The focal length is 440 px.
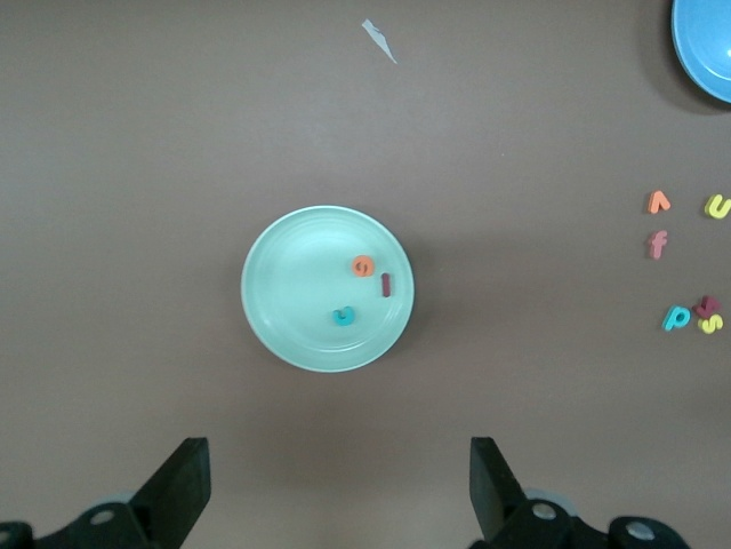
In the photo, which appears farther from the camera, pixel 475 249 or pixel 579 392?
pixel 579 392

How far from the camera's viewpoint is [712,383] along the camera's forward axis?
565mm

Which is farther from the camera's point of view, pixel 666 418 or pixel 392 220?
pixel 666 418

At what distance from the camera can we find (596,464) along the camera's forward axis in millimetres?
588

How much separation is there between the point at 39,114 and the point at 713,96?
0.751 m

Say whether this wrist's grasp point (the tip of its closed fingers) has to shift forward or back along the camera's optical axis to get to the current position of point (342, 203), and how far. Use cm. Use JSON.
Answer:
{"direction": "forward", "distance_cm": 34.7}

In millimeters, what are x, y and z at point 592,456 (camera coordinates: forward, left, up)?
(585, -297, -236)

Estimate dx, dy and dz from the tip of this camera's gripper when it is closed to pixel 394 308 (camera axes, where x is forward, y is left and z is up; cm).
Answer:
(35.9, -4.1, 2.8)

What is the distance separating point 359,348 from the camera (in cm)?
53.3

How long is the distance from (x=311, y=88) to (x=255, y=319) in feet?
0.876

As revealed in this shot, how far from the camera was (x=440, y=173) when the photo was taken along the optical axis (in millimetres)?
505

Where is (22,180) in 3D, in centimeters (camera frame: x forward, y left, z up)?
(50.2, 39.7, 11.4)

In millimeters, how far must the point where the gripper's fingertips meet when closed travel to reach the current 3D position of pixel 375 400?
412

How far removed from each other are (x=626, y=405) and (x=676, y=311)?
0.135 meters

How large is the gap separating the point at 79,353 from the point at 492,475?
58.3cm

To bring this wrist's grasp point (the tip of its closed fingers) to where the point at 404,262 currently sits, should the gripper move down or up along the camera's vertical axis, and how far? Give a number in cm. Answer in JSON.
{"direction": "up", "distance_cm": 8.1}

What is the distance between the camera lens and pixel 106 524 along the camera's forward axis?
10.0cm

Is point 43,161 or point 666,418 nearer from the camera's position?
point 43,161

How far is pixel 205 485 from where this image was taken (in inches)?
5.81

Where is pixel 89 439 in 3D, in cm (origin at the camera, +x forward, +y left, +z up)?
(57.3, 36.5, -20.9)

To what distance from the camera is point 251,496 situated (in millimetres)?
593

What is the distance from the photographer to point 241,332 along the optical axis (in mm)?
544

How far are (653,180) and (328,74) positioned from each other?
391 mm

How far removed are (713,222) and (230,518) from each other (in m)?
0.721

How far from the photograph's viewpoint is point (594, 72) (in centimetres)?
48.3
